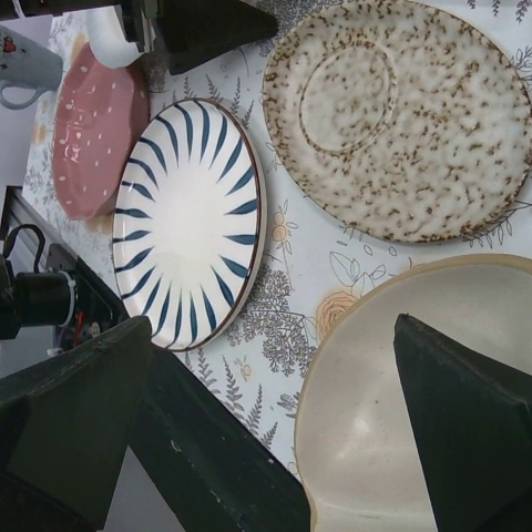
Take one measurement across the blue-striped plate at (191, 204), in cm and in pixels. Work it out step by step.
True size ≈ 19.7 cm
Opposite edges: (177, 351), (201, 100)
Size in the image = sqrt((201 - 177)^2 + (351 - 100)^2) = 252 px
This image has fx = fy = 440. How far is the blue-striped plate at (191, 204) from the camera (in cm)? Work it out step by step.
Depth = focal length * true size / size in the image = 440 * 19.7 / 252 = 34.4 cm
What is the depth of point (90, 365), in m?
0.101
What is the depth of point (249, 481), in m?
0.310
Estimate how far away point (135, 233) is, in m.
0.410
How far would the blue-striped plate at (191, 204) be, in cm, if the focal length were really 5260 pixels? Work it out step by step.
Depth = focal length * true size / size in the image = 5260 * 19.7 / 252 = 411.2 cm
